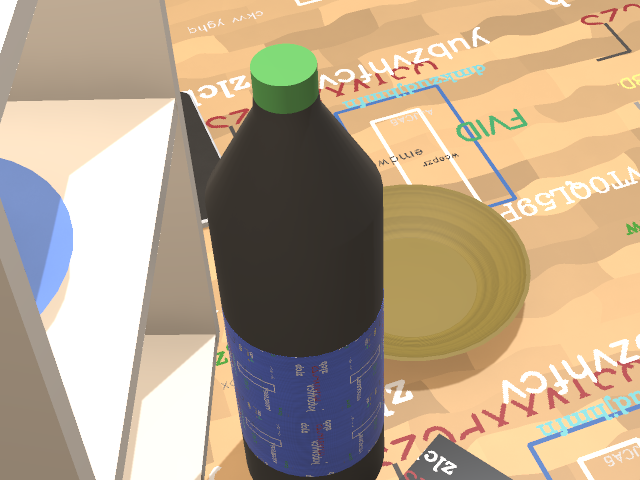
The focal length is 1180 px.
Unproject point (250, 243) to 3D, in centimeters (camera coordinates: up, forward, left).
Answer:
(-0.2, 55.6, 3.3)

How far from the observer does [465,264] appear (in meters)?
0.85

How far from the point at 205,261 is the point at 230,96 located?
0.894 feet

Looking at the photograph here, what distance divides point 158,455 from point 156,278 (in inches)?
4.42

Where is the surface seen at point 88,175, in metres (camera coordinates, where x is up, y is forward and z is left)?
(0.033, 0.612, 0.120)

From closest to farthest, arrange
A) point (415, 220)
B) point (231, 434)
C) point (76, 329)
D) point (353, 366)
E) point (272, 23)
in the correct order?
point (76, 329)
point (353, 366)
point (231, 434)
point (415, 220)
point (272, 23)

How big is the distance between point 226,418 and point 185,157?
0.19m

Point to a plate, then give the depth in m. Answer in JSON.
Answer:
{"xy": [447, 272], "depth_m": 0.845}

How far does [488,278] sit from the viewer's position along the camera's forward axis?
0.83 m

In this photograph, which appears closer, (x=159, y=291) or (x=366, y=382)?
(x=366, y=382)

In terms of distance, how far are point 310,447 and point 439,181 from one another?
30.9 centimetres

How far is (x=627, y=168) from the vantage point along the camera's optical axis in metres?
0.92

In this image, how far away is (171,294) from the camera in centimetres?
77.4

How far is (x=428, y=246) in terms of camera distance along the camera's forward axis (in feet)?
2.83

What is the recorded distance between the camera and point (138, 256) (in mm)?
571

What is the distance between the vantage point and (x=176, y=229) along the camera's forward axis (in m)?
0.73

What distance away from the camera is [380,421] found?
2.304ft

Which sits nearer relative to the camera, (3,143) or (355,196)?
(355,196)
